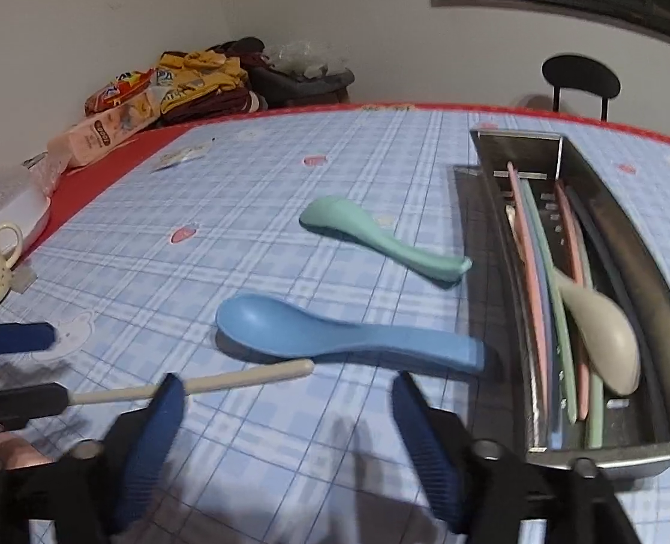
Query: how far is it the spot at pixel (513,218) to the white container at (18,200)
(Unit: centimetres)
Result: 53
Query: Guess how far the white container at (18,200) is from the lens. (Unit: centimetres)
Result: 33
Query: What's the depth to the spot at pixel (254,299)? (Unit: centimetres)
Result: 20
Query: Tell me the distance between the camera and the blue spoon at (336,338). (Unit: centimetres)
Result: 18
